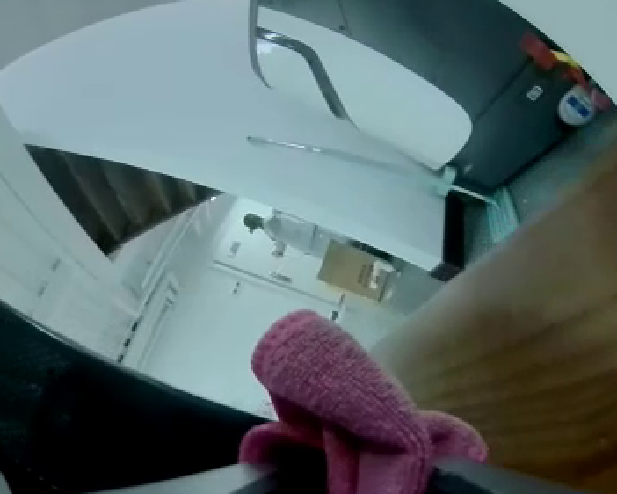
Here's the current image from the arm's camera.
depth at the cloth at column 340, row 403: 63 mm
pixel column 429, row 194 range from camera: 1143 mm
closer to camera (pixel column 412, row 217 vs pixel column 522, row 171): pixel column 522, row 171
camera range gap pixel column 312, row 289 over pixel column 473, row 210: 2979 mm
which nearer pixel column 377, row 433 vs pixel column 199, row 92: pixel column 377, row 433
